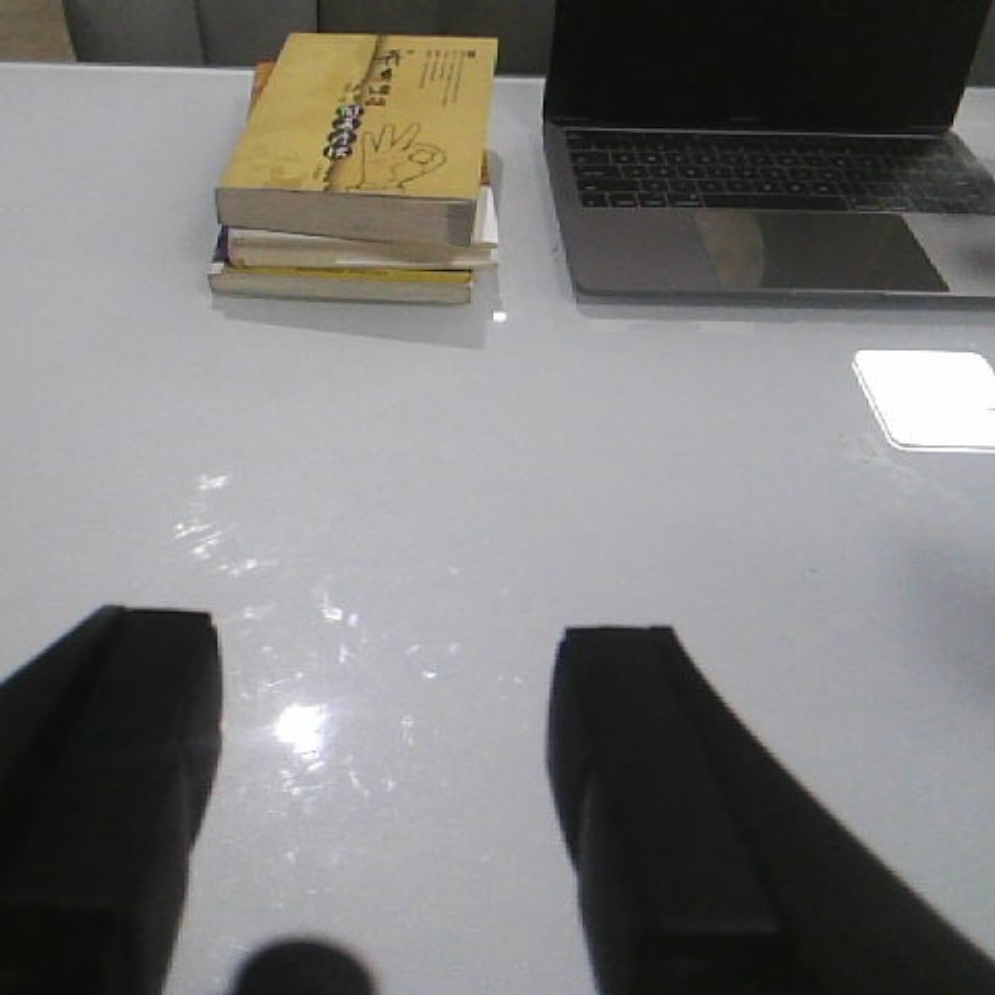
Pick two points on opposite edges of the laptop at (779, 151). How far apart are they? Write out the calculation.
True span: about 29.9 cm
Edge pixels: (546, 151), (967, 151)
Apparent span = 967 - 546 = 421 px
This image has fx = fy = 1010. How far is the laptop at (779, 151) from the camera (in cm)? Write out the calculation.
Depth = focal length * true span / apparent span = 1010 * 29.9 / 421 = 71.7 cm
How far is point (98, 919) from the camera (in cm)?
7.5
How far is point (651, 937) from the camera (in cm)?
7.2
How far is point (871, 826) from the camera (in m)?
0.38
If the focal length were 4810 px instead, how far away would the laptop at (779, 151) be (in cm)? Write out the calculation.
Depth = focal length * true span / apparent span = 4810 * 29.9 / 421 = 341.6 cm
